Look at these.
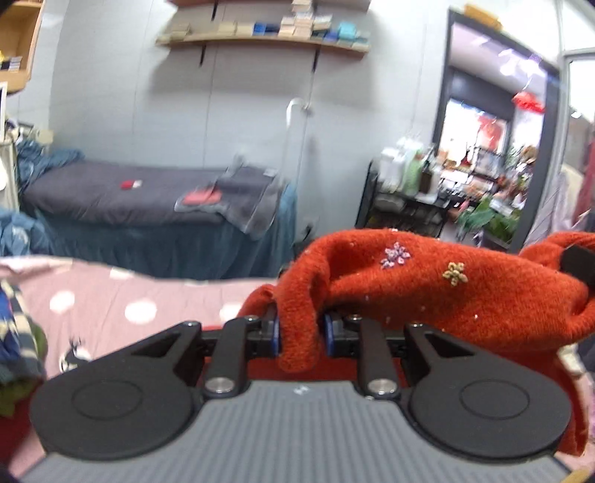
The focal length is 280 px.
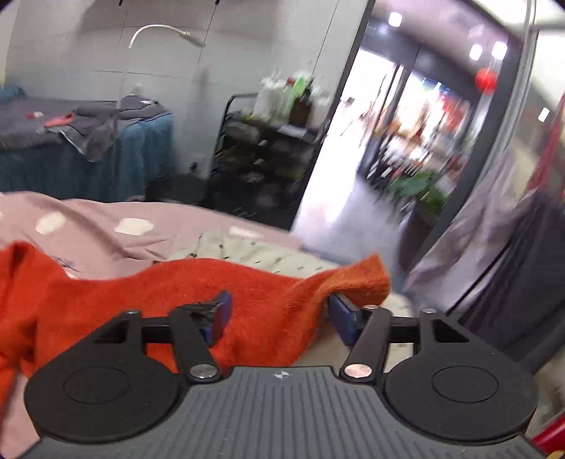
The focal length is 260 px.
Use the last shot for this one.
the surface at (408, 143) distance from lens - 3447 mm.
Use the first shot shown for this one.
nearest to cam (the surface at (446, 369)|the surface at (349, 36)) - The surface at (446, 369).
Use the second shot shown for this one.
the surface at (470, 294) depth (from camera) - 918 mm.
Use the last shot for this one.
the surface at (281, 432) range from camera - 39 mm.
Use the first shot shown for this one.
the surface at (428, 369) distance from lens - 65 mm.
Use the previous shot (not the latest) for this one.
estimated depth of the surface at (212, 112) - 1407 mm.
